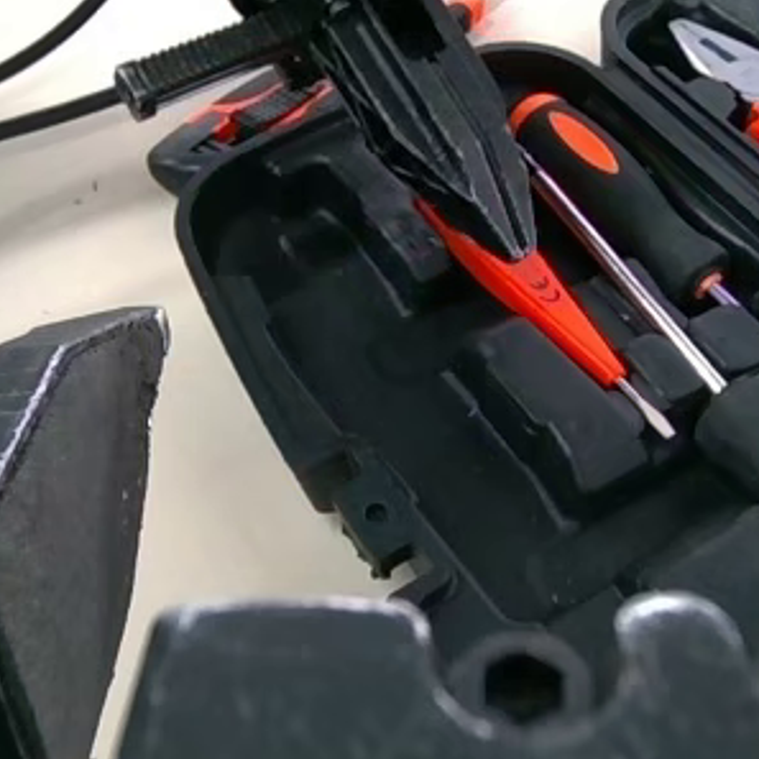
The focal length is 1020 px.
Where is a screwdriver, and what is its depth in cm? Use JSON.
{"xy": [619, 195], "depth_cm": 28.2}
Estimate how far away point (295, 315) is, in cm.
27.6
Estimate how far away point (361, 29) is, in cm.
23.9
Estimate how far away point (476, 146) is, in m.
0.242
